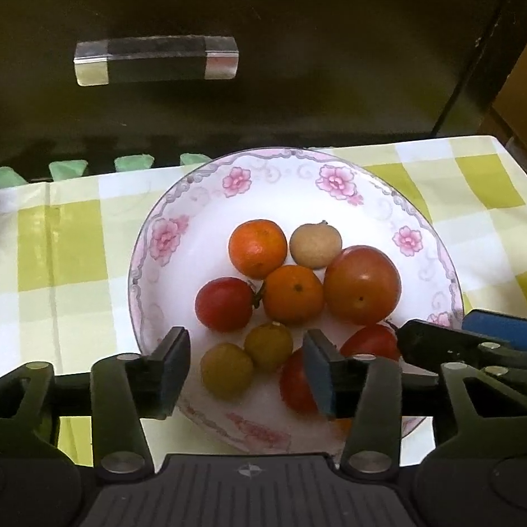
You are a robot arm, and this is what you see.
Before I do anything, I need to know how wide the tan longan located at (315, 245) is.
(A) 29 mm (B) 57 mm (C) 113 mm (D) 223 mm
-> (A)
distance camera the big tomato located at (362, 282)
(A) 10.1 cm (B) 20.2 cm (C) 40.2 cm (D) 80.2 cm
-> (B)
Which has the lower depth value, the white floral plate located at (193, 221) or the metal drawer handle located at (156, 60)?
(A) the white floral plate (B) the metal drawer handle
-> (B)
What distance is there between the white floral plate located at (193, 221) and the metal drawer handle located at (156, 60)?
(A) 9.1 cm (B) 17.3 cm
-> (A)
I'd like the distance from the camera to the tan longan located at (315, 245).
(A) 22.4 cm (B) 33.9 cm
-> (A)
